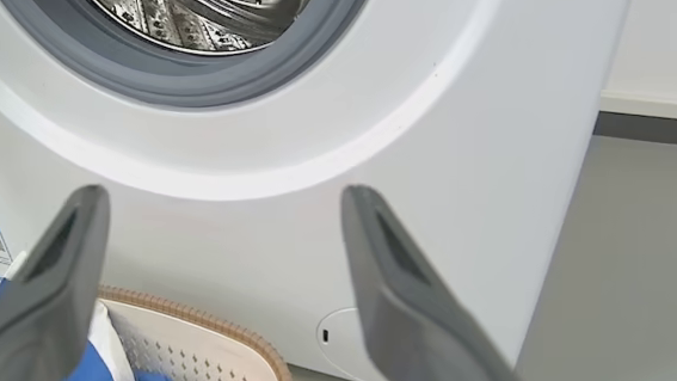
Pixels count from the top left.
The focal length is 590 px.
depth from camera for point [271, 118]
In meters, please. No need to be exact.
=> 0.46 m.
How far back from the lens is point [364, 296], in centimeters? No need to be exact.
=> 10 cm.
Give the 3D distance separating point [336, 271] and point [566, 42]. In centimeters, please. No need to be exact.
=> 25 cm.
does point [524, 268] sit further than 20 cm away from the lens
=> Yes.
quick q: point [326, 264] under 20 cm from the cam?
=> No.
